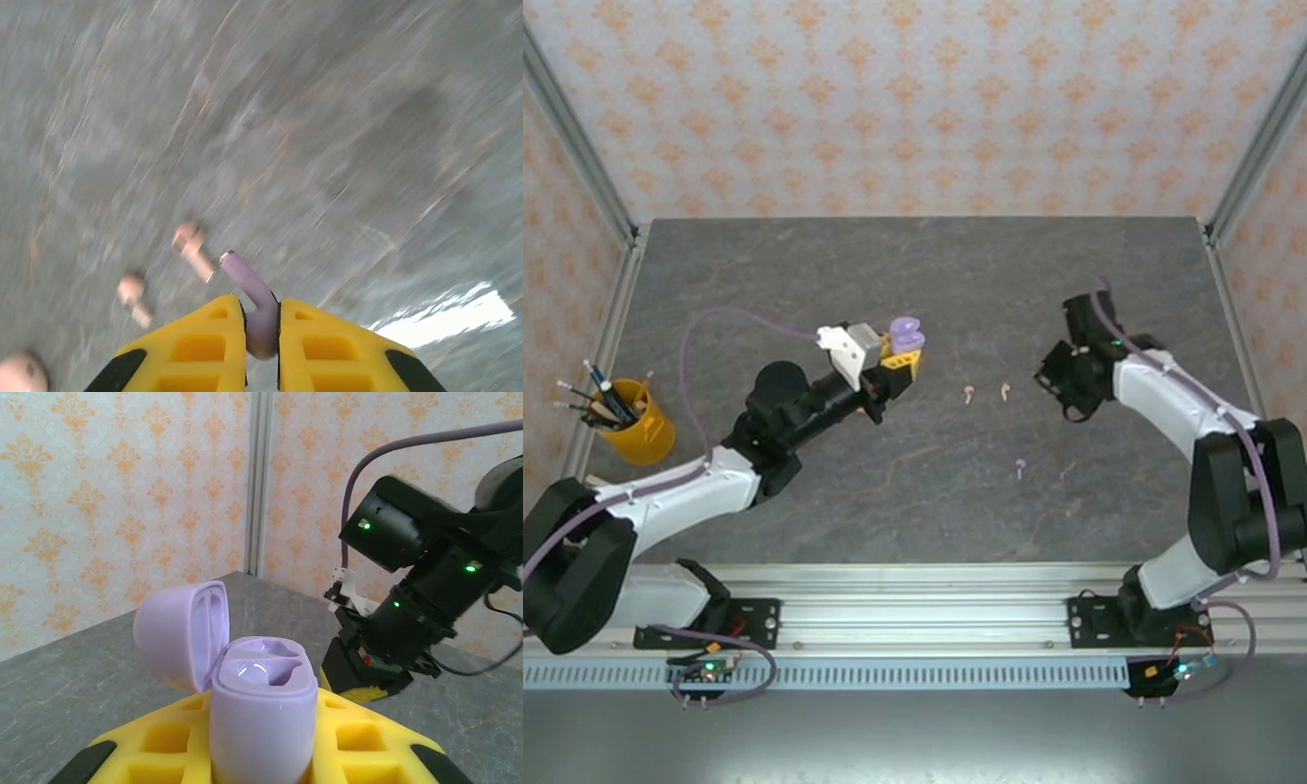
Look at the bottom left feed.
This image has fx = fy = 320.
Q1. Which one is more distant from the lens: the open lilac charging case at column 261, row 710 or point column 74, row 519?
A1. Looks like point column 74, row 519.

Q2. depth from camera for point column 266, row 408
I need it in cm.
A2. Point column 266, row 408 sits about 72.4 cm away.

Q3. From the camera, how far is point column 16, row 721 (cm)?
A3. 37.9 cm or so.

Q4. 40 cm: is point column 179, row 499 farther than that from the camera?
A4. yes

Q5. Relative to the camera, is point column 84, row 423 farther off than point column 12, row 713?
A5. yes

